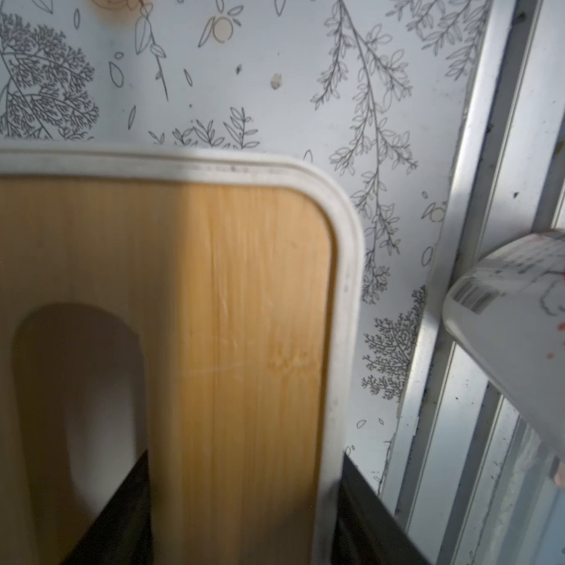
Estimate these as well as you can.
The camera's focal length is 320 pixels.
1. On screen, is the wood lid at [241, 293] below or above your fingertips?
Above.
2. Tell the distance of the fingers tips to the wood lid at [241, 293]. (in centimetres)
Roughly 5.4 centimetres.
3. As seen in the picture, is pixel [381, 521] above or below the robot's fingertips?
Below.
